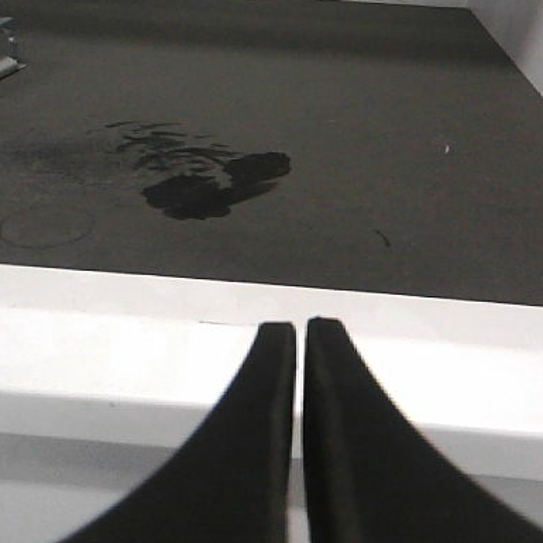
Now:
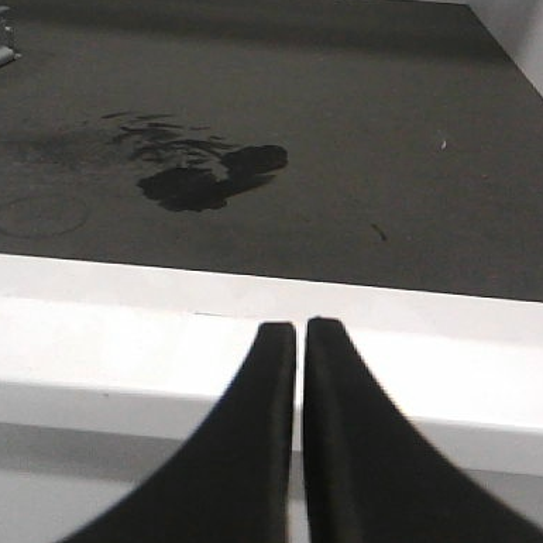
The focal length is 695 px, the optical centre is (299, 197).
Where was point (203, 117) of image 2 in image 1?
[206, 125]
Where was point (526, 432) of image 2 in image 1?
[532, 437]
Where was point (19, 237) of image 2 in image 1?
[24, 248]
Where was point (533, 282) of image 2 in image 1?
[538, 286]
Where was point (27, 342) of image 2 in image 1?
[33, 352]
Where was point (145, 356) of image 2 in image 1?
[151, 365]
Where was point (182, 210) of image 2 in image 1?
[186, 219]
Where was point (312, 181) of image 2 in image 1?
[315, 187]
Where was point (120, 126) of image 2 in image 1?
[124, 135]
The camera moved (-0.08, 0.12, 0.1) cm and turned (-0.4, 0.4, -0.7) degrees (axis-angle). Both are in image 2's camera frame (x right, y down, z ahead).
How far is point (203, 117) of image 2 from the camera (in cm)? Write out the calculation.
Same point in image 1: (206, 125)
Lens distortion: small
Without the rotation = (206, 125) rotated by (0.4, -0.4, 0.7) degrees = (202, 119)
Shift in y = 119 - 117 = 2 px, too small to triangulate
Depth by eye: about 48.7 cm
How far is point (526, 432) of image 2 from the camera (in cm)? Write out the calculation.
Same point in image 1: (532, 437)
Lens distortion: small
Without the rotation = (532, 437) rotated by (0.4, -0.4, 0.7) degrees = (523, 434)
Shift in x = 523 - 526 = -3 px, too small to triangulate
Depth by eye: about 21.3 cm
